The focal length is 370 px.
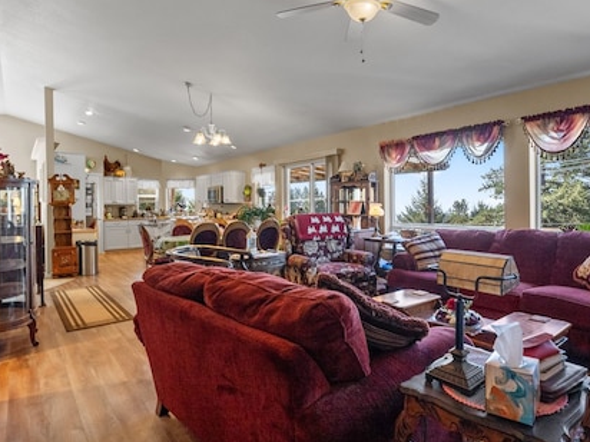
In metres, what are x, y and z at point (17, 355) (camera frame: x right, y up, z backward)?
(-2.35, -1.14, -3.62)

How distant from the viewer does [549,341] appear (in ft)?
4.20

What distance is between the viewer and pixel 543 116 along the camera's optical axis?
368 centimetres

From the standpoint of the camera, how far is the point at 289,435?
1.28 m

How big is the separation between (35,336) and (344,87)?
4.26 meters

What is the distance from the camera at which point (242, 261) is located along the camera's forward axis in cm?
411

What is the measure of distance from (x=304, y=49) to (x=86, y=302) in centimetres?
421

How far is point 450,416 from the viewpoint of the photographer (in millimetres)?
1170

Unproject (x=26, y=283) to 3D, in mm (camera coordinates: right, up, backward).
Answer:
(-2512, -582, -3955)

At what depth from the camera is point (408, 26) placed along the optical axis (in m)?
3.21

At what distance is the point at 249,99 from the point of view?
5934 millimetres

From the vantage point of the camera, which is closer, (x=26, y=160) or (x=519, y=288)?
(x=519, y=288)

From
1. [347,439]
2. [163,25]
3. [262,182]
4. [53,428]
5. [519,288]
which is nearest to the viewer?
[347,439]

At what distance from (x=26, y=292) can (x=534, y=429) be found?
4.34 meters

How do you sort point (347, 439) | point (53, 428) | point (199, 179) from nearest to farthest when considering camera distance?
point (347, 439) → point (53, 428) → point (199, 179)

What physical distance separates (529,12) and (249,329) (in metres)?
3.13

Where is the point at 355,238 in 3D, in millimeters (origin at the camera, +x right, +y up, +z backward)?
(903, -235, -5309)

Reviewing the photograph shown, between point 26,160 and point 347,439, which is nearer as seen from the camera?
point 347,439

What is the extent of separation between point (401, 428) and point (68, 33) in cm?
539

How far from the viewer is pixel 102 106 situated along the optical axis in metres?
7.66

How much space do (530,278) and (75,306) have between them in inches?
208

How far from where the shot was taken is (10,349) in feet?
12.4

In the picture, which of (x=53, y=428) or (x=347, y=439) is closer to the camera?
(x=347, y=439)
